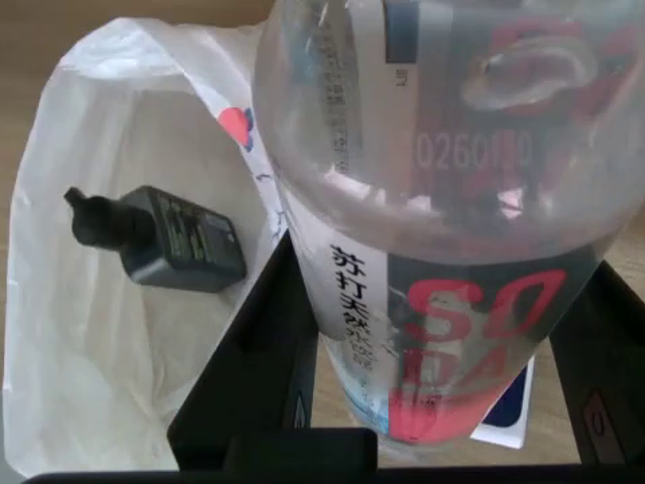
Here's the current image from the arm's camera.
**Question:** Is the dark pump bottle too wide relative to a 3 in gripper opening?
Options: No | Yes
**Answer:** No

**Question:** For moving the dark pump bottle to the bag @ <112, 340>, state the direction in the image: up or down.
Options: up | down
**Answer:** down

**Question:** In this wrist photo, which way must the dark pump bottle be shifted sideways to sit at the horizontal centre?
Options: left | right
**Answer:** right

